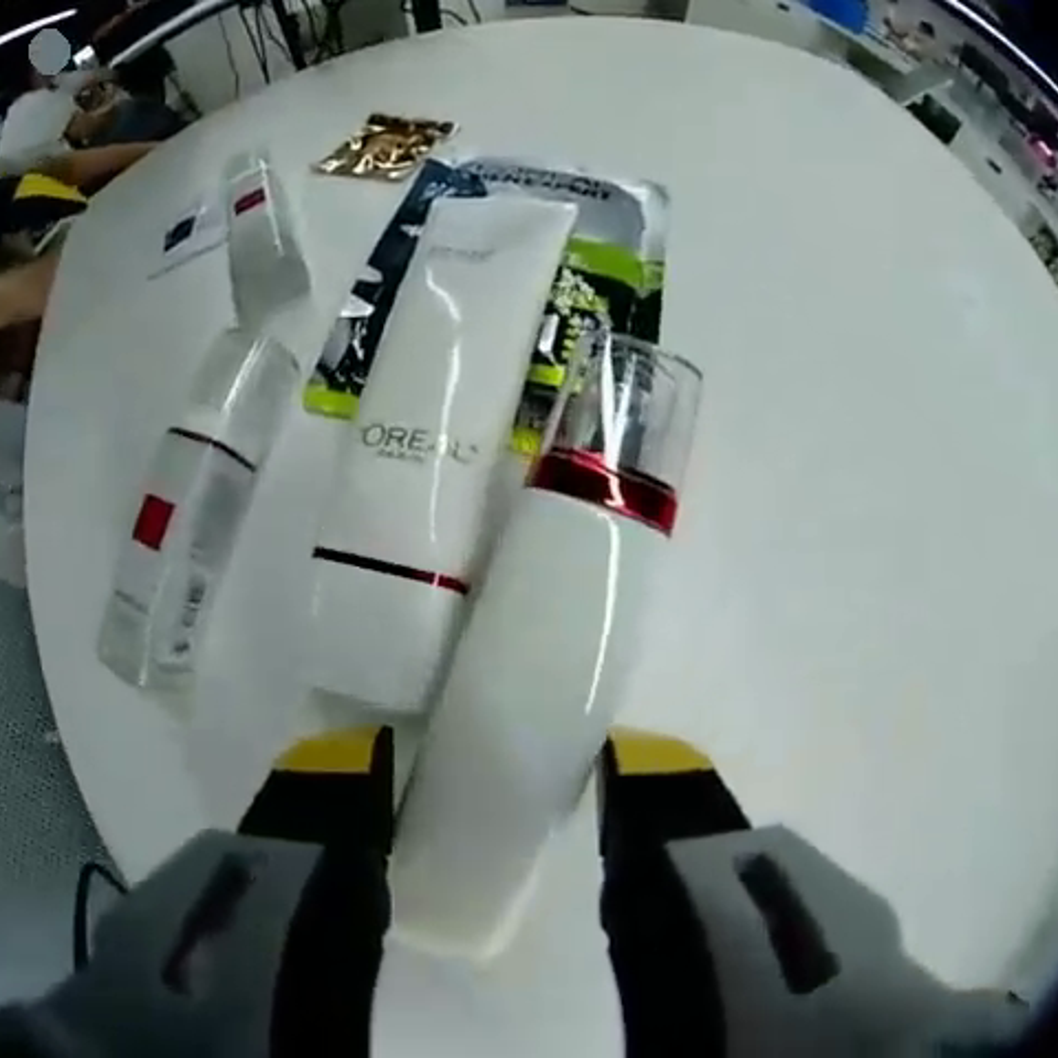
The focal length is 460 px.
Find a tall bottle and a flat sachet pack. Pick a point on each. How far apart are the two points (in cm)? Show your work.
Tall bottle: pixel (545, 662), depth ≈ 9.2 cm
Flat sachet pack: pixel (565, 278), depth ≈ 15.5 cm
Difference across the image ≈ 12.2 cm
Depth difference = 15.5 - 9.2 = 6.3 cm
Straight-line distance = sqrt(difference across the image^2 + depth difference^2) = sqrt(12.2^2 + 6.3^2) = 13.7 cm
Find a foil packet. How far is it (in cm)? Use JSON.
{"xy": [380, 148], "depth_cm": 18.6}
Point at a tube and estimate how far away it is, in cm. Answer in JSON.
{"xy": [424, 472], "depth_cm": 11.2}
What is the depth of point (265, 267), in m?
0.138
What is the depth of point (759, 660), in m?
0.126
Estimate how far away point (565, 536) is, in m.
0.097
